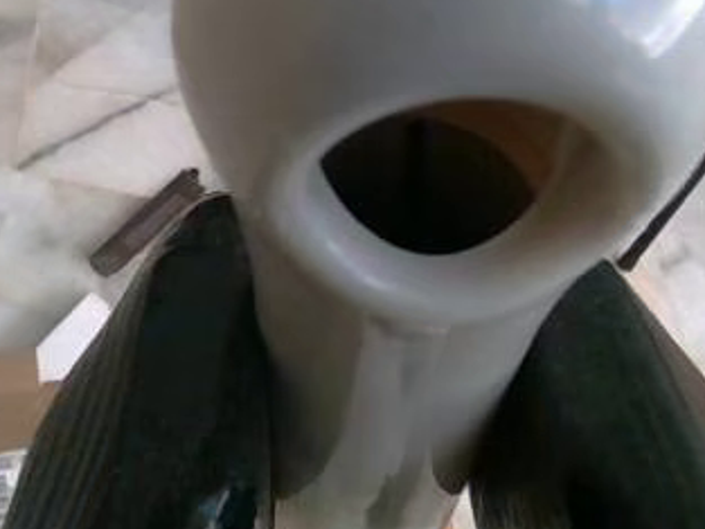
Query: Taking depth into account, what's the distance between the spot at <329, 397> and the spot at <289, 21>, in inches?
Result: 1 in
Query: Range to the spot at <329, 397>, in inches?
Result: 3 in
Query: Next, the distance between the spot at <688, 383> and the spot at <37, 221>. Give it in inches.
Result: 36 in
Query: Which one is deeper in the image, the spot at <289, 21> or the spot at <111, 34>?
Result: The spot at <111, 34>
Query: is the camera less than 1.7 in away from the spot at <320, 314>
Result: No
Query: Would you say the spot at <688, 383> sits under 6 in away from the camera?
Result: Yes
Query: The spot at <305, 514> and the spot at <37, 221>: which is further from the camera?
Result: The spot at <37, 221>
